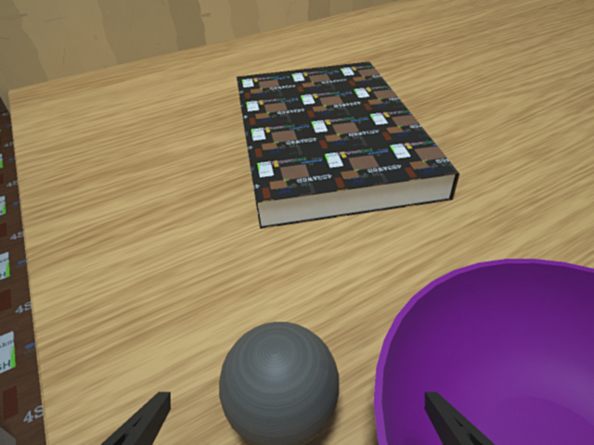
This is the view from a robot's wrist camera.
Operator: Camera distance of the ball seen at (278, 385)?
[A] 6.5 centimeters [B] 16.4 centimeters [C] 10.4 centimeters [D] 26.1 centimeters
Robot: B
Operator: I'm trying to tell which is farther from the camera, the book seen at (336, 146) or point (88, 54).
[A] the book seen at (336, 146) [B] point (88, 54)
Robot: B
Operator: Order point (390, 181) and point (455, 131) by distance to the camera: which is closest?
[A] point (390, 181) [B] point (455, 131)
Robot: A
